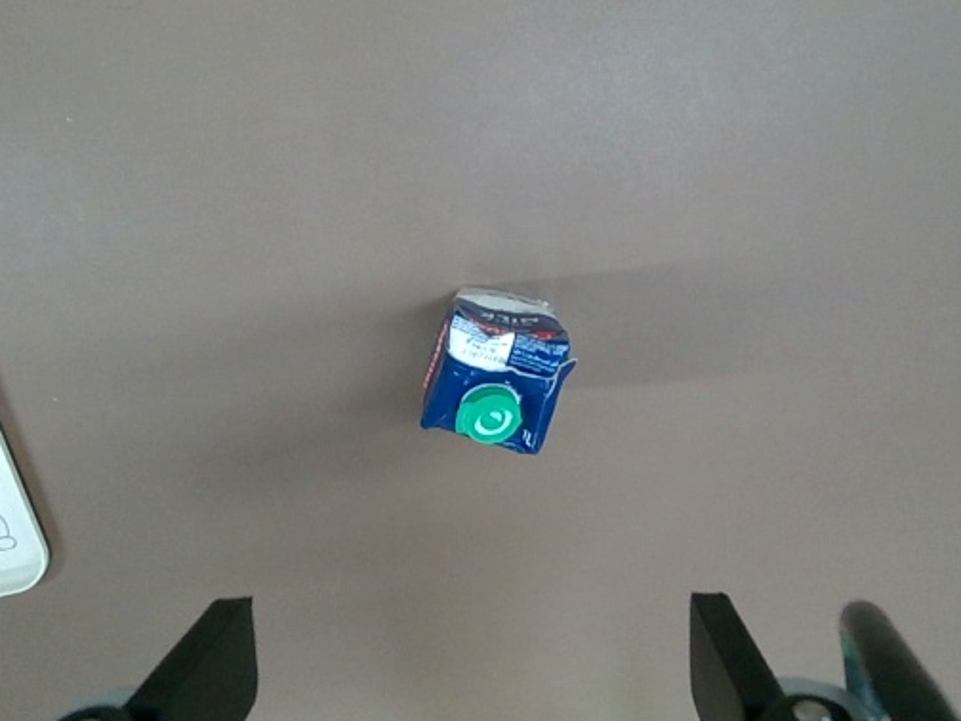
More than 2 centimetres wide: is that true of the green cap? Yep.
